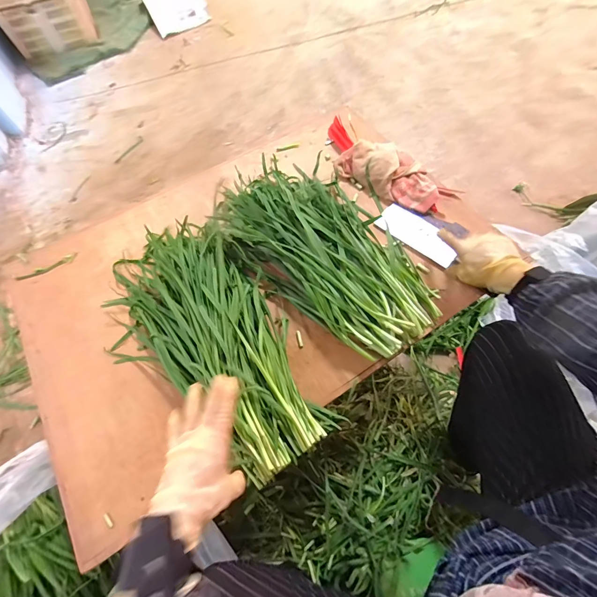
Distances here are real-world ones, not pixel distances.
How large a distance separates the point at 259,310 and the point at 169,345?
16.3cm

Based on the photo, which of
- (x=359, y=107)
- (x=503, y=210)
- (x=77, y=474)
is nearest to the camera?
(x=77, y=474)

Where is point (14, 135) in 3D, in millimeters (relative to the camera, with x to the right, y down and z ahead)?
(-1267, -729, 1407)

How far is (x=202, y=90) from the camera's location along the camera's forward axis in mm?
1517

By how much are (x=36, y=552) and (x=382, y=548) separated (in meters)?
0.587

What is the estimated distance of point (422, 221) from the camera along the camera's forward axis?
0.678 metres

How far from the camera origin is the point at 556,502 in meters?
0.397

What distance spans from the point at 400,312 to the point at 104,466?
52.6cm

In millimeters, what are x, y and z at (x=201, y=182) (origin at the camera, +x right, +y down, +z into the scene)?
(-229, -272, 741)

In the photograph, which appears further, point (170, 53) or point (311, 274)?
point (170, 53)

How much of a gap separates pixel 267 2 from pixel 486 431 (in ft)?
7.919

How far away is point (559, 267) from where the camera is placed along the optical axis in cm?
80.7

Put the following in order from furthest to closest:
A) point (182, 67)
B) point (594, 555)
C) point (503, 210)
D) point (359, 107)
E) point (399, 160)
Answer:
point (182, 67) → point (359, 107) → point (503, 210) → point (399, 160) → point (594, 555)

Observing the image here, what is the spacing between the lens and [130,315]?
0.593m

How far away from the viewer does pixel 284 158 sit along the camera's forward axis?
30.24 inches

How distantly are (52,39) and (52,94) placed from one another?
11.41 inches

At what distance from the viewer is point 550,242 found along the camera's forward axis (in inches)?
31.97

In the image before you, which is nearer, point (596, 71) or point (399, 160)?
point (399, 160)

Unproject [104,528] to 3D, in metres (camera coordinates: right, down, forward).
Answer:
(-0.276, 0.328, 0.449)

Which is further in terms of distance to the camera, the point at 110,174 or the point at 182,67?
the point at 182,67

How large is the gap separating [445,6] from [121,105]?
171.2 centimetres

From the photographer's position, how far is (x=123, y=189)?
128.1cm

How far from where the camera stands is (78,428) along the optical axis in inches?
20.17
